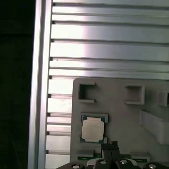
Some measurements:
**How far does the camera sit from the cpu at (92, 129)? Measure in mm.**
328 millimetres

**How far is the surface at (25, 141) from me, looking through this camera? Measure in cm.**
123.3 centimetres

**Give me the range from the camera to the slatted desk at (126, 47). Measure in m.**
0.349 metres

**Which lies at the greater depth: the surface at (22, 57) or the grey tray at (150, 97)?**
the surface at (22, 57)

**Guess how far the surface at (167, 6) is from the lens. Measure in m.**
0.343 metres

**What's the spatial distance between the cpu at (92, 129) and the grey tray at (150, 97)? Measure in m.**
0.137 metres

